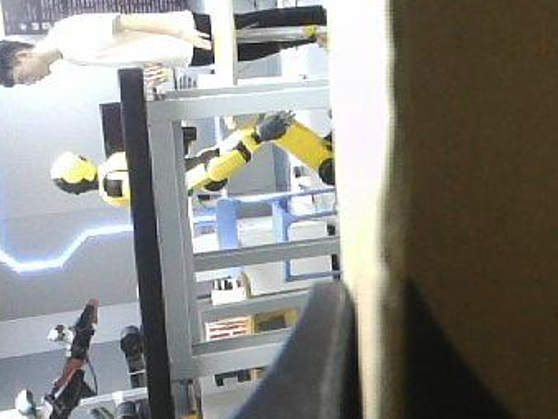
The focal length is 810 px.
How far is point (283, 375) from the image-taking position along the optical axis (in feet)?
0.302

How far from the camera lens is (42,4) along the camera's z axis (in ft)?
14.961

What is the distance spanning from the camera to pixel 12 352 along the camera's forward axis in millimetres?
5373

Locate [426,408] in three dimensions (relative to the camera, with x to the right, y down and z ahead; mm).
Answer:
(15, 20, 83)

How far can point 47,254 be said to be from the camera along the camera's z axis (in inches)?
204.87

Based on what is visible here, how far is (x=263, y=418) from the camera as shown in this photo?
84 millimetres

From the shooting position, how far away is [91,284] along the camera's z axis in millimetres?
5292

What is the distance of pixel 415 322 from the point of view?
0.318 ft

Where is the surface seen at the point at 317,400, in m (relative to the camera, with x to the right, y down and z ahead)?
(0.004, 0.019, 0.086)

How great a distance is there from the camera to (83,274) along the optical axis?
207.31 inches

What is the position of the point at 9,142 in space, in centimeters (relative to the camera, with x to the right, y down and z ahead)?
(-156.8, -40.3, 495.8)

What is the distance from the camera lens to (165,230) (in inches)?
62.76
